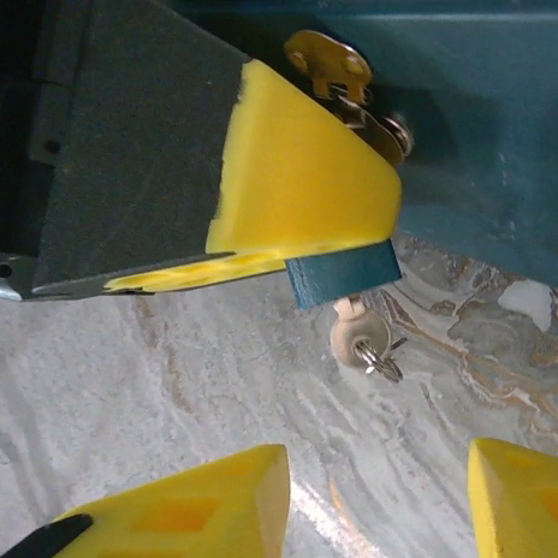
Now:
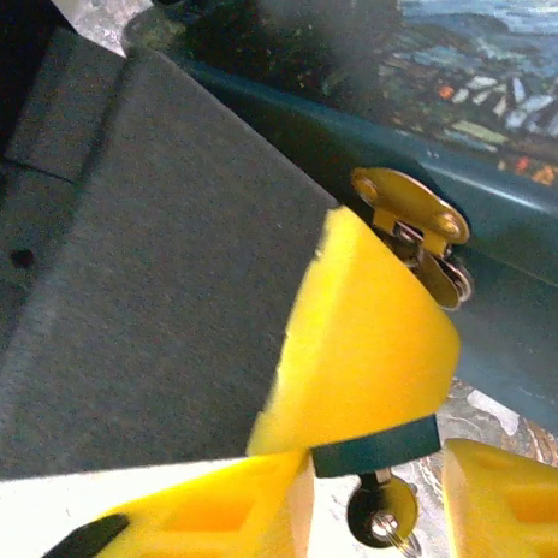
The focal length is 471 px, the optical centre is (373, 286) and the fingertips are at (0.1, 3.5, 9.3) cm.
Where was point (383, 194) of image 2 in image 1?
[309, 60]
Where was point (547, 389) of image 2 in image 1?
[501, 222]
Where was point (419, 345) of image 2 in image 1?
[349, 176]
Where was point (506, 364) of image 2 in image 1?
[464, 208]
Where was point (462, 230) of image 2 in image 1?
[363, 66]
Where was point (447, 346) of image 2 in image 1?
[384, 182]
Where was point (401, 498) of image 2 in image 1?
[375, 324]
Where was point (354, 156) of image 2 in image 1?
[279, 33]
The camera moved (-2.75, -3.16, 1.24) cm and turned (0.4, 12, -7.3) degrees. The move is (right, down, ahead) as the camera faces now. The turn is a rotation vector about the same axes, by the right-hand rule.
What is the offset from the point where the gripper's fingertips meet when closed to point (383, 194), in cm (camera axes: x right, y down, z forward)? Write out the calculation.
In image 1: (309, 60)
Lens distortion: small
With the camera's turn undone = (309, 60) rotated by (-0.4, -12, 7.3) degrees = (236, 41)
Parallax in y = 41 - 194 = -153 px
Pixels from centre = 41 - 286 = -245 px
Depth = (focal length * move down - pixels from centre * move ahead) / parallax = (471 * (-3.16) - (-245) * 1.24) / (-153) = (-1488.36 - (-303.8)) / (-153) = -1184.56 / (-153) = 7.7 cm
Right of the camera = (x - centre x) * depth / focal length = (383 - 373) * 7.7 / 471 = 0.2 cm
Down from the camera = (y - centre y) * depth / focal length = (194 - 286) * 7.7 / 471 = -1.5 cm
Offset = (right, down, depth) - fingertips = (0.2, -1.5, 7.7) - (0.1, 3.5, 9.3) = (0.1, -5.0, -1.6) cm
Would the fingertips close on that exact spot? no
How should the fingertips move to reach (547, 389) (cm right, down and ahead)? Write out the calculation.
In image 1: (501, 222)
Lens distortion: small
With the camera's turn undone = (501, 222) rotated by (-0.4, -12, 7.3) degrees = (406, 238)
Parallax in y = 238 - 389 = -151 px
Pixels from centre = 238 - 286 = -48 px
Depth = (focal length * move down - pixels from centre * move ahead) / parallax = (471 * (-3.16) - (-48) * 1.24) / (-151) = (-1488.36 - (-59.52)) / (-151) = -1428.84 / (-151) = 9.5 cm
Right of the camera = (x - centre x) * depth / focal length = (547 - 373) * 9.5 / 471 = 3.5 cm
Down from the camera = (y - centre y) * depth / focal length = (389 - 286) * 9.5 / 471 = 2.1 cm
Offset = (right, down, depth) - fingertips = (3.5, 2.1, 9.5) - (0.1, 3.5, 9.3) = (3.4, -1.4, 0.2) cm
Would the fingertips close on that exact spot? maybe
